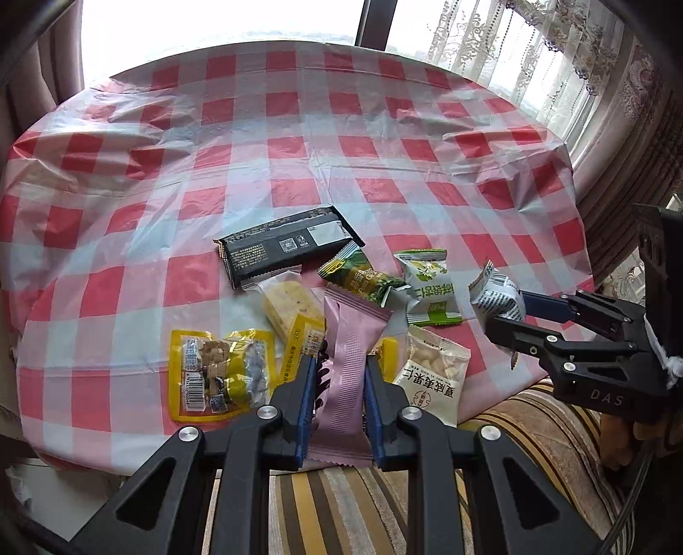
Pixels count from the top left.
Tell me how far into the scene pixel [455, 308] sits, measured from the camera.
Approx. 23.4 centimetres.
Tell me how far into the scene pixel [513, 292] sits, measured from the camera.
Approx. 14.8 centimetres.
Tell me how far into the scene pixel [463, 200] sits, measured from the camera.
Approx. 34.8 centimetres.
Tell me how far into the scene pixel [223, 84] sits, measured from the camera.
Approx. 32.2 centimetres.
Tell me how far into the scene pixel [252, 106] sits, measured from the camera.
Approx. 34.4 centimetres.
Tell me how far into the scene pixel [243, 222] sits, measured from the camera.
Approx. 25.9 centimetres.
